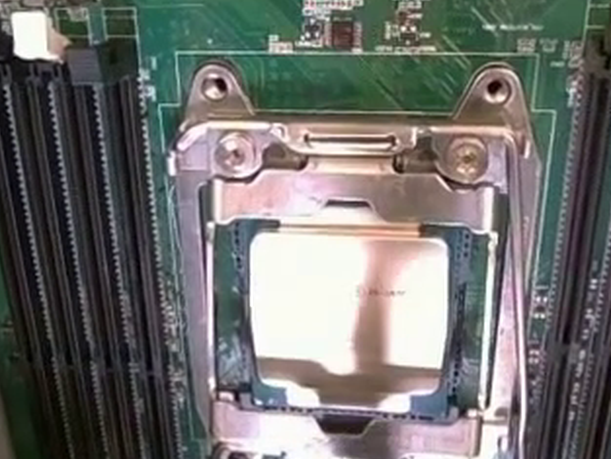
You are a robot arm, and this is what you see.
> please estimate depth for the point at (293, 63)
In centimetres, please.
15.7 centimetres.
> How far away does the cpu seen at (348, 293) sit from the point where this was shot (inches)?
6.5 inches.
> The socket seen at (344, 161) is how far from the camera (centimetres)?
15.7 centimetres.
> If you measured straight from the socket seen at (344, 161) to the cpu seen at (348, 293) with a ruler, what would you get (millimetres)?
29 millimetres.
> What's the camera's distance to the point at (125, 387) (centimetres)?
19.0 centimetres.
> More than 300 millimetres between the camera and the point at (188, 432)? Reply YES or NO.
NO.
